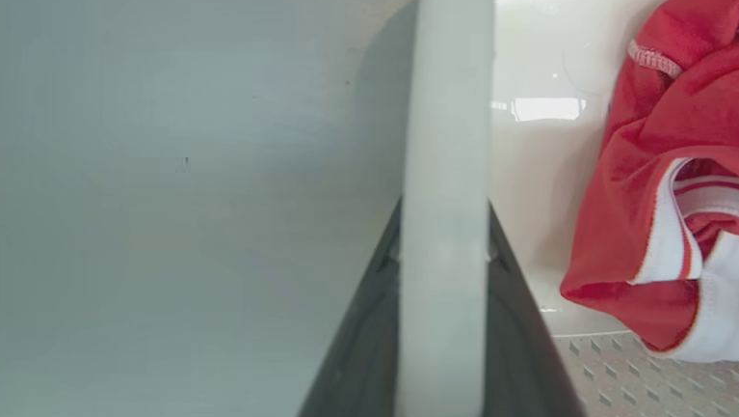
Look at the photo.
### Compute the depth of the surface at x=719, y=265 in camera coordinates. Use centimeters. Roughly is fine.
17 cm.

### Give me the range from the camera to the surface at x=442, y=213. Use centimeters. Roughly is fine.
7 cm.

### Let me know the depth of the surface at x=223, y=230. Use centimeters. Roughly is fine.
22 cm.

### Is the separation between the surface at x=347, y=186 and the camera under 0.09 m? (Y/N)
N.

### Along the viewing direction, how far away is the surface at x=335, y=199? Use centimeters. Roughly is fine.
22 cm.

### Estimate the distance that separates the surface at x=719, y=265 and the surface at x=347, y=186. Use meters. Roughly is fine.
0.16 m.

